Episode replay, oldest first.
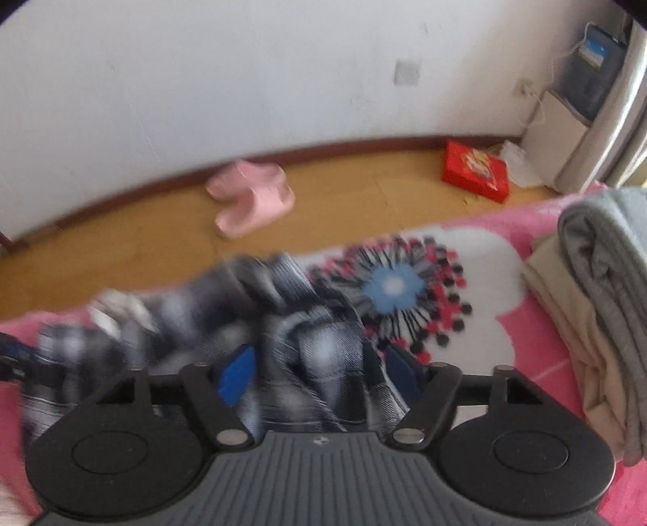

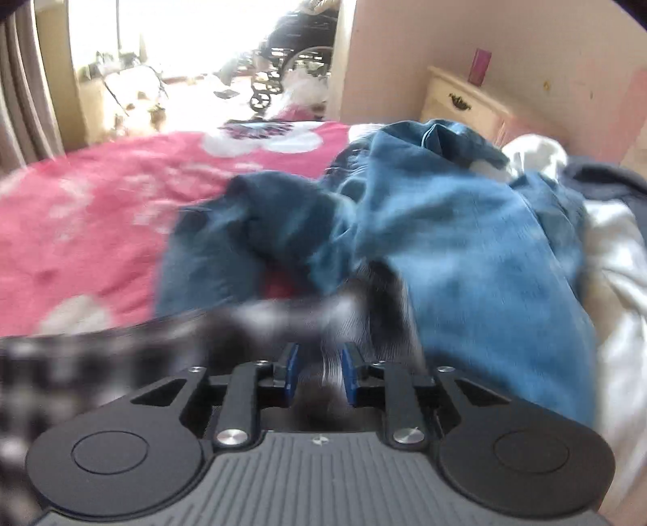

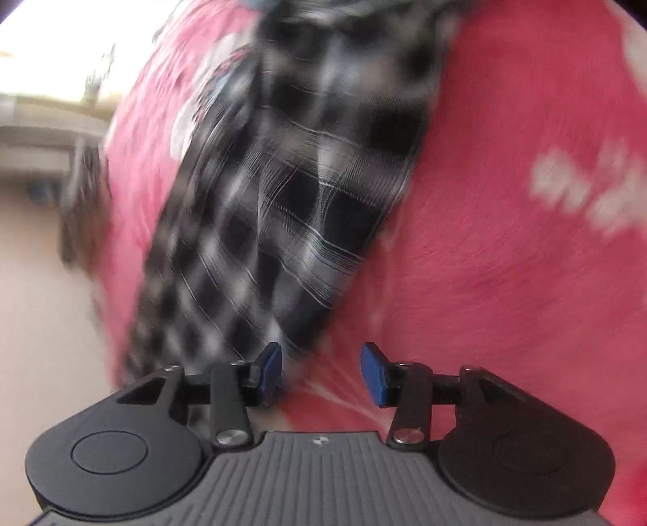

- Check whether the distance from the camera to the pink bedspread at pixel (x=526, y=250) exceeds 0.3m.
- No
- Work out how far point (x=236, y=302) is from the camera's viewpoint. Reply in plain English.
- Looking through the camera, point (x=236, y=302) is about 0.241m away.
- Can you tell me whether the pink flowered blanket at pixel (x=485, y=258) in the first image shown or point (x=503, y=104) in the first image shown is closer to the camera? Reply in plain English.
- Of the two, the pink flowered blanket at pixel (x=485, y=258) in the first image shown and point (x=503, y=104) in the first image shown, the one nearest the camera is the pink flowered blanket at pixel (x=485, y=258) in the first image shown.
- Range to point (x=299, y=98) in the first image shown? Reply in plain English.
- Point (x=299, y=98) in the first image shown lies at roughly 0.754m from the camera.
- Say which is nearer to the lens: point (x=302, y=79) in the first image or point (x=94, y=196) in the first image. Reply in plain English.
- Comparing how far point (x=302, y=79) in the first image and point (x=94, y=196) in the first image are from the camera, the nearer is point (x=302, y=79) in the first image.
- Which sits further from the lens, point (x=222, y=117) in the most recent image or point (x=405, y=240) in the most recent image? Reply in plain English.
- Between point (x=405, y=240) in the most recent image and point (x=222, y=117) in the most recent image, the more distant from the lens is point (x=222, y=117) in the most recent image.
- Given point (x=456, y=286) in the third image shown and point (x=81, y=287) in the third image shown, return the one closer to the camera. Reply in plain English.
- For point (x=456, y=286) in the third image shown versus point (x=81, y=287) in the third image shown, closer to the camera is point (x=456, y=286) in the third image shown.
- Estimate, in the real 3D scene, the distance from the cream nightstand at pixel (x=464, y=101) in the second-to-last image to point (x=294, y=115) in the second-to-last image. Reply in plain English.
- A string stretched from the cream nightstand at pixel (x=464, y=101) in the second-to-last image to point (x=294, y=115) in the second-to-last image would measure 0.889m.
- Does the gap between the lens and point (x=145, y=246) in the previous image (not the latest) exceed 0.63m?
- No
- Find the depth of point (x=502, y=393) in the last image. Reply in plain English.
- Point (x=502, y=393) in the last image has a depth from the camera of 0.069m.
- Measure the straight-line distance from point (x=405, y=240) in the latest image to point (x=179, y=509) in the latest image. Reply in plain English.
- In the real scene, point (x=405, y=240) in the latest image and point (x=179, y=509) in the latest image are separated by 0.161m, point to point.
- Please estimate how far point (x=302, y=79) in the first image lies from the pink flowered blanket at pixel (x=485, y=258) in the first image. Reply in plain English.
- Measured point to point, point (x=302, y=79) in the first image and the pink flowered blanket at pixel (x=485, y=258) in the first image are 0.716m apart.
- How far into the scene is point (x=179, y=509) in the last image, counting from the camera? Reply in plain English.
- The range from the camera to point (x=179, y=509) in the last image is 0.034m.
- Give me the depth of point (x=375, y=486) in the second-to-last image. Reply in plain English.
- The depth at point (x=375, y=486) in the second-to-last image is 0.044m.
